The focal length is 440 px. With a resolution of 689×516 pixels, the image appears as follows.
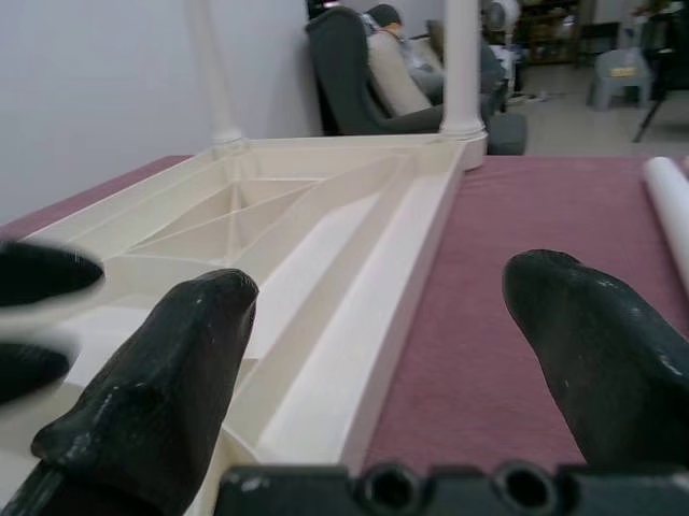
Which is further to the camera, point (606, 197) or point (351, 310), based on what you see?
point (606, 197)

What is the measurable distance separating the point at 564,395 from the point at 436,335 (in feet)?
0.56

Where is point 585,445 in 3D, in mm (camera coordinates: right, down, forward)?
(43, 34, 77)

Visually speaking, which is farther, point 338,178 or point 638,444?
point 338,178

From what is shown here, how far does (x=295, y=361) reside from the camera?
22.5cm

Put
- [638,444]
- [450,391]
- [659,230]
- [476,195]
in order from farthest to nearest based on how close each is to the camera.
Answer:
[476,195] → [659,230] → [450,391] → [638,444]

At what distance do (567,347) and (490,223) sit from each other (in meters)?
0.32

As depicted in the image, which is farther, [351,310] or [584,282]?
[351,310]

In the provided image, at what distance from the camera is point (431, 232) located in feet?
1.04

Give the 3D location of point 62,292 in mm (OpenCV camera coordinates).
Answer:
(-112, 16, 172)

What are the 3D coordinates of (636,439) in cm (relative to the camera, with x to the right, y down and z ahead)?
(4.3, 2.8, 6.5)

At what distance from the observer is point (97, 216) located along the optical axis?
0.40 m

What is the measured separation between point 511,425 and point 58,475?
180 mm

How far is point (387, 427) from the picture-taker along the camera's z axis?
19.7 centimetres

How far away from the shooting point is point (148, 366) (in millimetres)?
62

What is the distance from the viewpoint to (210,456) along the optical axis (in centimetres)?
7.6

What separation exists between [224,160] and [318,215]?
20.1 cm

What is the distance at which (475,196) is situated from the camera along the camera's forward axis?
0.45 m

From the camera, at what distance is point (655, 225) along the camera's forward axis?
34.4 cm

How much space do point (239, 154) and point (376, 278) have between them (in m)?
0.32

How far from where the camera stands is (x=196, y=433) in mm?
68

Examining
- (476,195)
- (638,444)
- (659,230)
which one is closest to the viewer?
(638,444)

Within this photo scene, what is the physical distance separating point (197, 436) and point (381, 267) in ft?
0.81
